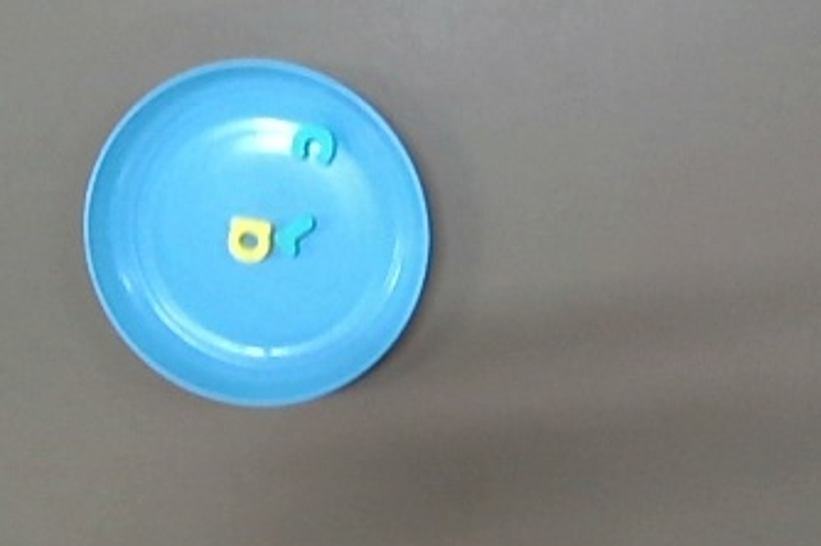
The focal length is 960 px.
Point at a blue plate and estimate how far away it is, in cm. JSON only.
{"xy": [259, 217], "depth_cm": 55.6}
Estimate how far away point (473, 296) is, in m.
0.56
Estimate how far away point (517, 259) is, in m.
0.56
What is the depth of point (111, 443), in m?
0.58
